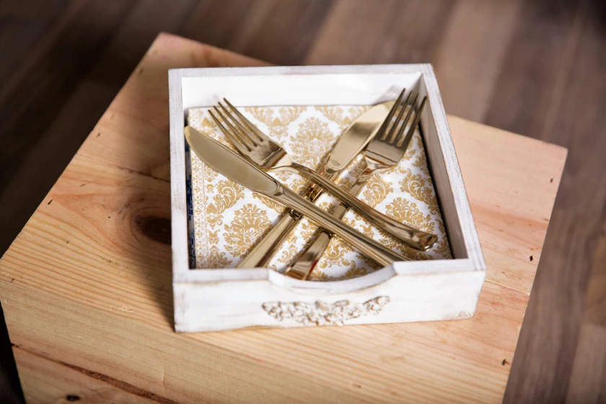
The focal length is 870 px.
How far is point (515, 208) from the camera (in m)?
0.641
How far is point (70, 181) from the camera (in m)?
0.628
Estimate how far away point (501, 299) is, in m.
0.593
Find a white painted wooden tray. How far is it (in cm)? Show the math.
Pixel: (335, 296)
Opposite edges: (171, 129), (476, 296)
Apparent size = √((476 − 171)² + (296 − 129)²) = 348 px
True size ≈ 21.8 cm
Distance from the camera = focal length × true size / apparent size = 870 × 21.8 / 348 = 54.5 cm
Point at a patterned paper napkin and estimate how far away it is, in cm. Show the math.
Pixel: (306, 146)
Opposite edges: (192, 192), (436, 200)
Apparent size = √((436 − 192)² + (200 − 192)²) = 244 px
True size ≈ 16.3 cm
Distance from the camera = focal length × true size / apparent size = 870 × 16.3 / 244 = 58.1 cm
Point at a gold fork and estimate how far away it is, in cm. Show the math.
Pixel: (283, 161)
Opposite edges: (209, 111), (428, 247)
Apparent size = √((428 − 209)² + (247 − 111)²) = 258 px
True size ≈ 17.6 cm
Distance from the camera = focal length × true size / apparent size = 870 × 17.6 / 258 = 59.3 cm
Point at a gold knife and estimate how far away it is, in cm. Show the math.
Pixel: (282, 193)
Opposite edges: (185, 133), (403, 260)
Apparent size = √((403 − 185)² + (260 − 133)²) = 252 px
True size ≈ 16.5 cm
Distance from the camera = focal length × true size / apparent size = 870 × 16.5 / 252 = 57.0 cm
